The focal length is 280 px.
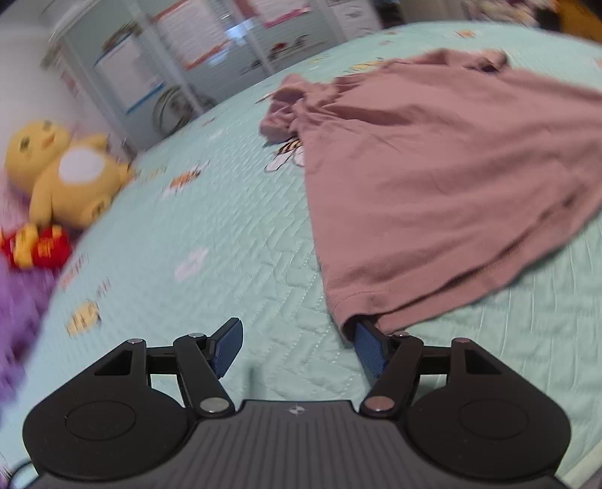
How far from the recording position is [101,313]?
328mm

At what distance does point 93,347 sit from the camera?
27.7cm

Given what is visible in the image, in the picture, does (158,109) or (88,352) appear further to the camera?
(158,109)

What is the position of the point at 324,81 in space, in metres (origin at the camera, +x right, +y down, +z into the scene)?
(0.077, -0.482, 0.662)

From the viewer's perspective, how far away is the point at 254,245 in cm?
26.7

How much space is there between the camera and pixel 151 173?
2.693 feet

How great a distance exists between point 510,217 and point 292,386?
0.591 feet

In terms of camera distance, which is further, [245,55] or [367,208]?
[245,55]

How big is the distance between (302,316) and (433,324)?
85 millimetres

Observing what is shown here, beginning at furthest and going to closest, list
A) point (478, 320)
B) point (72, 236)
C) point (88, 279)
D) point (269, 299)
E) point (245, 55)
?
1. point (245, 55)
2. point (72, 236)
3. point (88, 279)
4. point (269, 299)
5. point (478, 320)

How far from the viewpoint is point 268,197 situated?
32.2cm

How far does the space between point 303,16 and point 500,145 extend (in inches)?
93.47

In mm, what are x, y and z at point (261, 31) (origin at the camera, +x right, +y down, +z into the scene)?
(-282, -1799, 1704)

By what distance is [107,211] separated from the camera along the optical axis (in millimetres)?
814

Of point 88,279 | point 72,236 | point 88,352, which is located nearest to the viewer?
point 88,352

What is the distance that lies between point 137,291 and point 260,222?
186 millimetres

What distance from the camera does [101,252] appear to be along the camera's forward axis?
0.510 metres

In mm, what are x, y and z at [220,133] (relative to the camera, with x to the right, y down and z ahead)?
(-213, -339, 706)

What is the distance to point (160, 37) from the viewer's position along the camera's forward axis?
1.526 meters

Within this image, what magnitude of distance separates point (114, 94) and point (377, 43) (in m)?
2.111

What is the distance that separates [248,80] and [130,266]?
216.2 centimetres

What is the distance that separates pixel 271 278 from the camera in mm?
224

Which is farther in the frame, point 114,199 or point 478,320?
point 114,199
